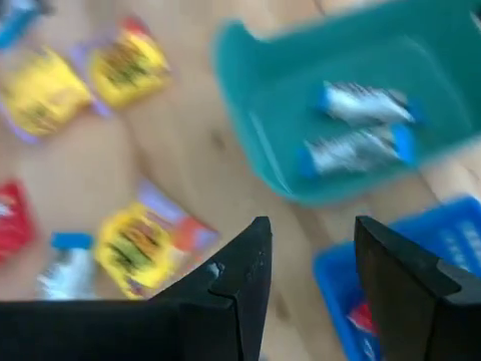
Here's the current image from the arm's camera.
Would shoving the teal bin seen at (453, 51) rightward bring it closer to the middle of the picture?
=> no
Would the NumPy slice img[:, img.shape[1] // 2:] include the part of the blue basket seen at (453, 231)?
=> yes
